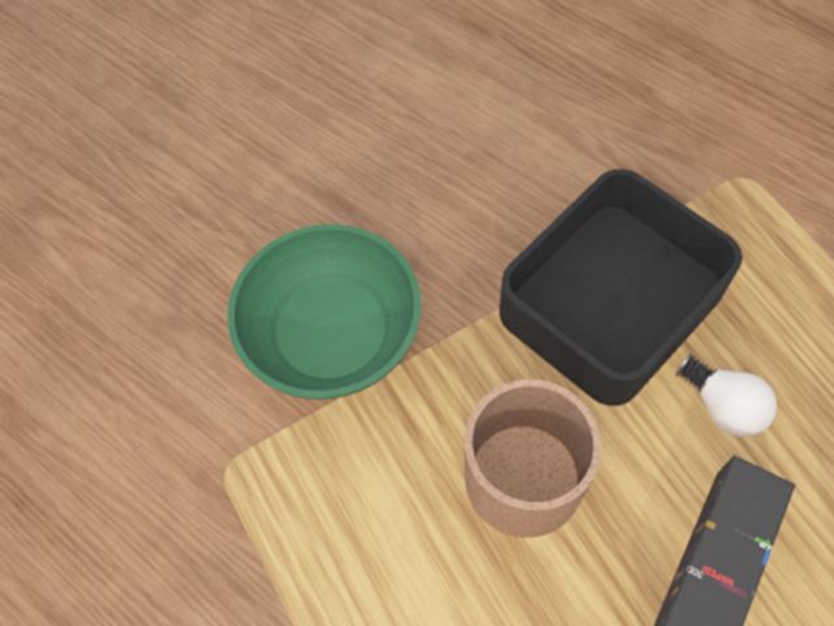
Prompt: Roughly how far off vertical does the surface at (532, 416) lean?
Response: 1°

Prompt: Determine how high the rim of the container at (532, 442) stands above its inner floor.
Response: 4.9 centimeters

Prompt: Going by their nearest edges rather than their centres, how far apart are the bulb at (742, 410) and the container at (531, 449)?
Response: 5.6 centimeters

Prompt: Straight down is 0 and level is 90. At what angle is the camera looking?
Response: 27°

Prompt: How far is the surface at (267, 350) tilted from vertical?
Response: 46°

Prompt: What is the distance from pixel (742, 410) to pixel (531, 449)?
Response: 9.4 centimeters

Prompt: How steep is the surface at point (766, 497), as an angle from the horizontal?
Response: 0°

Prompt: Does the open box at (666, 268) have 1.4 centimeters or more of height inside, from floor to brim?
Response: yes

